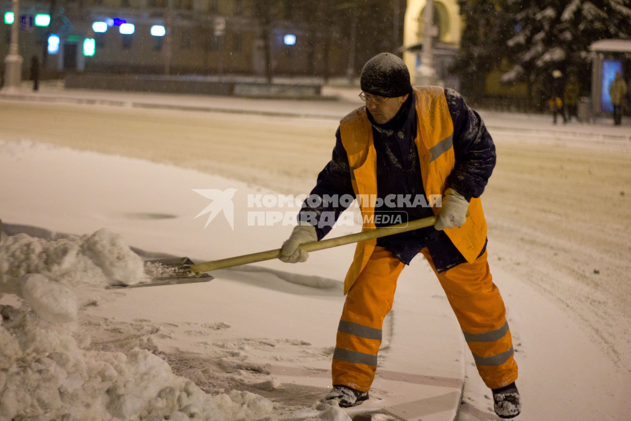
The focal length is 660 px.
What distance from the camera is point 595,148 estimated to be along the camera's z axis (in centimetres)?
1220

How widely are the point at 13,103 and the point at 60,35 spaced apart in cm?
3160

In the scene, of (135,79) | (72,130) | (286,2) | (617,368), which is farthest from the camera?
(286,2)

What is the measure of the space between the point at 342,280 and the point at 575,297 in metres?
1.65

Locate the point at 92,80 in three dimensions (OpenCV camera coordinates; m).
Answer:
(-9.15, -5.36, 27.14)

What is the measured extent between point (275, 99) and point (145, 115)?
32.1ft

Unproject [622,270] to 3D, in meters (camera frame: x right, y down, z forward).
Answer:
(2.47, 0.49, 5.31)

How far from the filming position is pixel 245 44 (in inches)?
2103

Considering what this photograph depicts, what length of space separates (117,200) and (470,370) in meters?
4.34

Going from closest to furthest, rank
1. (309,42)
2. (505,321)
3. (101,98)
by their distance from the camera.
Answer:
1. (505,321)
2. (101,98)
3. (309,42)

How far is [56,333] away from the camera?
2545mm

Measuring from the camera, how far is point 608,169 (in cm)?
982

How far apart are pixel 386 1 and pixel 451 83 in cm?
3009

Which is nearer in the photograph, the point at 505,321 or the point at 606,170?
the point at 505,321

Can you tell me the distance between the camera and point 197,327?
3.71 metres

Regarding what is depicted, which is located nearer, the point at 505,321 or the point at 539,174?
the point at 505,321

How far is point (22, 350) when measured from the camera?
2.47 metres

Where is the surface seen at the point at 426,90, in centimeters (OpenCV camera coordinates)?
(48, -52, 284)

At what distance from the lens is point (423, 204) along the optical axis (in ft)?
9.62

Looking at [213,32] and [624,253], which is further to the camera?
[213,32]

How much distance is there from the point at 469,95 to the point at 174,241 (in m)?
21.5

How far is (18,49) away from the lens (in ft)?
153

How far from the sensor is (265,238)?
5.50m
